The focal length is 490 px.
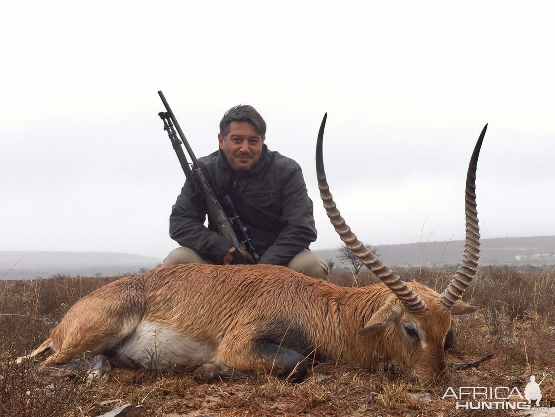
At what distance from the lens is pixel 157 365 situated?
438 centimetres

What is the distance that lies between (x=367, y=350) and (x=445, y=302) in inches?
33.4

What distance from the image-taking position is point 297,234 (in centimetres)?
614

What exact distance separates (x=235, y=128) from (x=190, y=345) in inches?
117

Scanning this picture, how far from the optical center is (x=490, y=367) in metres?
4.63

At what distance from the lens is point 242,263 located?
6.18 meters

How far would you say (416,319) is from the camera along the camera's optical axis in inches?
160

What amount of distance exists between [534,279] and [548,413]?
9.24 metres

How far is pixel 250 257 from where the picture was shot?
21.0ft

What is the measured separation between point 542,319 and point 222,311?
15.5 ft

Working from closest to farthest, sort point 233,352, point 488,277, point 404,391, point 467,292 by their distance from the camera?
point 404,391
point 233,352
point 467,292
point 488,277

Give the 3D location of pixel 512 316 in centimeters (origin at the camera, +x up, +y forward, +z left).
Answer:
(-158, 720, -345)

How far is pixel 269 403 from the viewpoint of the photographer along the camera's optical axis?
11.3 ft

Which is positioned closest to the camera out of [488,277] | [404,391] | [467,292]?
[404,391]

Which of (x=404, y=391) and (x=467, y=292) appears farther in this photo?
(x=467, y=292)

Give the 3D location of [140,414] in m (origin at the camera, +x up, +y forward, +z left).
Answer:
(-1.29, 3.07, 0.86)

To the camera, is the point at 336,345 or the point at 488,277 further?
the point at 488,277

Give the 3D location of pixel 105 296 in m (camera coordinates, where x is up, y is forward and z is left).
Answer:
(-0.84, 4.68, 1.64)

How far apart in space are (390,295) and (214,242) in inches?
98.1

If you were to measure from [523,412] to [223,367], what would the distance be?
7.59 feet

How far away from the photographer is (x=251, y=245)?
6531 mm

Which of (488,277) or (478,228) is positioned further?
(488,277)

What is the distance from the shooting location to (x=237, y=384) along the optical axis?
13.0ft
